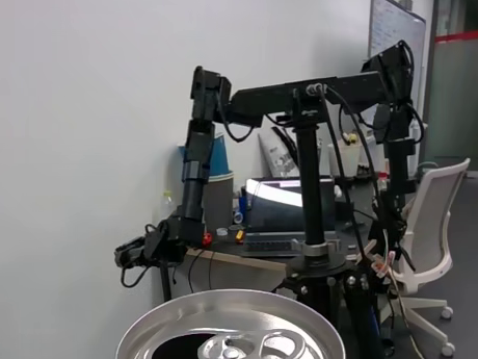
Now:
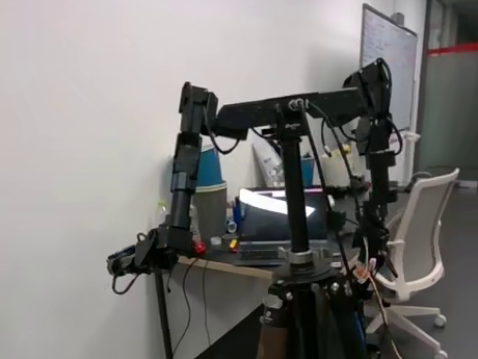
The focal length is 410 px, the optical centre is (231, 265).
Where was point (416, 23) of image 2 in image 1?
[424, 9]
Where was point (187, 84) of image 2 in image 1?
[199, 69]
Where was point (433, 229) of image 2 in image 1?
[442, 220]
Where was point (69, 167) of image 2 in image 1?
[73, 156]
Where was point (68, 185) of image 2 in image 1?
[72, 176]
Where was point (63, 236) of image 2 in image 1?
[68, 228]
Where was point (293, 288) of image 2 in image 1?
[308, 282]
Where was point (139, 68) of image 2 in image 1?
[144, 55]
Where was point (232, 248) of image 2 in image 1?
[238, 239]
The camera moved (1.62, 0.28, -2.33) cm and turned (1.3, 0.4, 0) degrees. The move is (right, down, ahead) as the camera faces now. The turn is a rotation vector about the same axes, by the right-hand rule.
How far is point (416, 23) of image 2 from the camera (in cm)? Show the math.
Same point in image 1: (424, 9)
Lens distortion: small
With the camera's turn undone = (424, 9) rotated by (-1.3, -0.4, 0) degrees = (418, 23)
Disparity in x = 418 - 416 = 2 px, too small to triangulate
Estimated depth: about 509.1 cm
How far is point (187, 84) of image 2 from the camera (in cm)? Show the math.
Same point in image 1: (199, 69)
Lens distortion: small
With the camera's turn undone = (199, 69) rotated by (-1.3, -0.4, 0) degrees = (196, 80)
Disparity in x = 196 - 187 = 9 px, too small to triangulate
Estimated depth: about 64.1 cm
